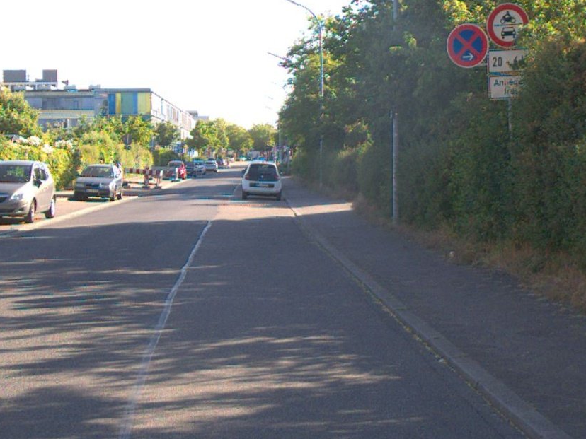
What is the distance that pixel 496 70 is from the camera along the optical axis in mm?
16154

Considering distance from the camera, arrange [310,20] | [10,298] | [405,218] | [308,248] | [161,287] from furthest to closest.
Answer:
[310,20]
[405,218]
[308,248]
[161,287]
[10,298]

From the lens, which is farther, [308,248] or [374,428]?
[308,248]

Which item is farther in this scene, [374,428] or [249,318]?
[249,318]

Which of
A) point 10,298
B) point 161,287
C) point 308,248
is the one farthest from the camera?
point 308,248

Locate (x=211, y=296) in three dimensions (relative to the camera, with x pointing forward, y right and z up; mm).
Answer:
(12630, -904, -813)

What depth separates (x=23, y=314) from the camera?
36.6 feet

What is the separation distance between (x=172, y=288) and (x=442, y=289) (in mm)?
3196

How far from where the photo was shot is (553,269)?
13.0 meters

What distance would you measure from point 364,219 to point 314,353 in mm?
17314

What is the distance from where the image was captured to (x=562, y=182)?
12983 mm

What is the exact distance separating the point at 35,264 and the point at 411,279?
18.4 ft

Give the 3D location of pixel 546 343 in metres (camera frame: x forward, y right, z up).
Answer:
(9.29, 2.01, -0.94)

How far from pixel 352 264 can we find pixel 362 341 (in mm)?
6977

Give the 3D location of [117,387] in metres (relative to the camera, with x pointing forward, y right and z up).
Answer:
(7.73, -1.18, -1.08)

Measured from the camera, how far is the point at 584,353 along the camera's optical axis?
8908mm

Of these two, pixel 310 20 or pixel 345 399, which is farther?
pixel 310 20

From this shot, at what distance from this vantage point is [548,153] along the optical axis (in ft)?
44.5

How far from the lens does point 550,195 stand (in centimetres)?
1349

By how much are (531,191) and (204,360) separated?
646 centimetres

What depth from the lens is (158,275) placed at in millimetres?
14827

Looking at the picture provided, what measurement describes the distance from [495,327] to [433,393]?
8.83ft

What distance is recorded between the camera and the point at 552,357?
8667 millimetres
